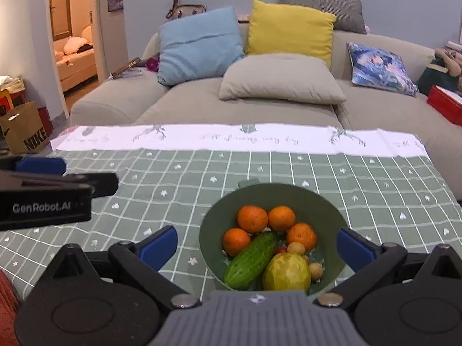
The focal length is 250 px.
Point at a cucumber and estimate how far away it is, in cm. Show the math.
Location: (250, 260)
Endpoints: (241, 250), (263, 270)
Apparent size = sqrt((263 - 241)^2 + (270 - 250)^2) = 30 px
Actual size: about 3.6 cm
Distance = focal length * actual size / apparent size = 250 * 3.6 / 30 = 30.0 cm
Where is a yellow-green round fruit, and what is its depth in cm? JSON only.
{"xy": [287, 272], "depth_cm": 27.7}
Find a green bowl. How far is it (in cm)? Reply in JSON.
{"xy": [209, 244], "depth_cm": 31.3}
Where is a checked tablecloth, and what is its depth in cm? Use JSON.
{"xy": [361, 178], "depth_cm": 52.0}
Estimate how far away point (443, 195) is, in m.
0.459
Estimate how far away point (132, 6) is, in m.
1.222
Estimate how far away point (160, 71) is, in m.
1.065
